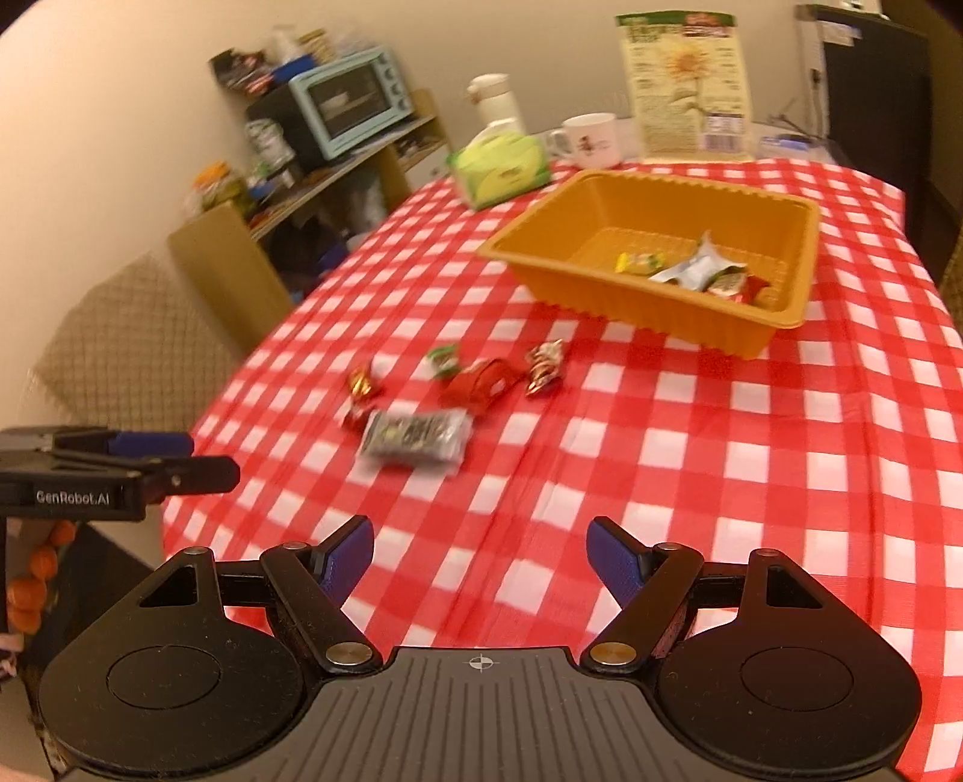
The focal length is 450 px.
Smaller in real life: the orange tray at (x=563, y=248) or the red snack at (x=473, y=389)?
Answer:
the red snack
To land on the red snack, should the orange tray at (x=563, y=248) move up or down on screen?
Answer:
down
Relative to the white mug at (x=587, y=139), is the red snack farther from or closer to the camera?
Answer:
closer
Picture-wise, is the red snack up or down from the white mug?
Answer:
down
